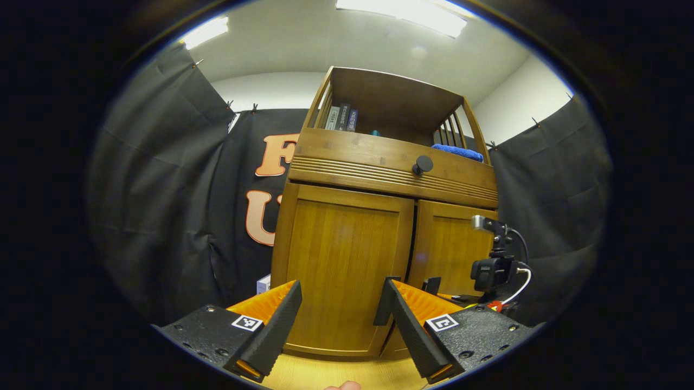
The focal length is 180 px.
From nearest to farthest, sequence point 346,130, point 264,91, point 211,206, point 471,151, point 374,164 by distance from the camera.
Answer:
point 374,164
point 471,151
point 346,130
point 211,206
point 264,91

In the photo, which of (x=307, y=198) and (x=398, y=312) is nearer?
(x=398, y=312)

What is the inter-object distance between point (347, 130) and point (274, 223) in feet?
2.069

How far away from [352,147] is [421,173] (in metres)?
0.168

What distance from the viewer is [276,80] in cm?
173.8

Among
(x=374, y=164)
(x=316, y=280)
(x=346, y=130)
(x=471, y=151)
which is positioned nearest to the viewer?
(x=316, y=280)

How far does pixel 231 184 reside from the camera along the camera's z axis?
891 millimetres

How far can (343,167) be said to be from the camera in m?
0.359

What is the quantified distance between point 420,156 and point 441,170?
0.275 feet

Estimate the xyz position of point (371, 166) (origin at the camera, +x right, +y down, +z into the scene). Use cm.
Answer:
(5.6, -7.5, 36.3)

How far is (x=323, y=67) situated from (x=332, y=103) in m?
1.783

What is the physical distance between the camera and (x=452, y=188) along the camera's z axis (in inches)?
14.11

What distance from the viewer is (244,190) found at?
88.1 cm

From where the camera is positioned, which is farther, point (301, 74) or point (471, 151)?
point (301, 74)

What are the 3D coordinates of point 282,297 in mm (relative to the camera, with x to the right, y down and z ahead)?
(-49, 88, 107)

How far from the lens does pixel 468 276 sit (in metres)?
0.316

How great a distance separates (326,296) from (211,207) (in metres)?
0.902

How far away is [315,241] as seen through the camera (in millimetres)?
322

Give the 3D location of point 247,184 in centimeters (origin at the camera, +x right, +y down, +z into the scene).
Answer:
(-56.3, -8.1, 88.6)

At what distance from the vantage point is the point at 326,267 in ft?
1.024

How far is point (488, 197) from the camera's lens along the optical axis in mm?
356

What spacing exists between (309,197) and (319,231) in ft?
0.250

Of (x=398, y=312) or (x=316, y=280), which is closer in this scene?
(x=398, y=312)
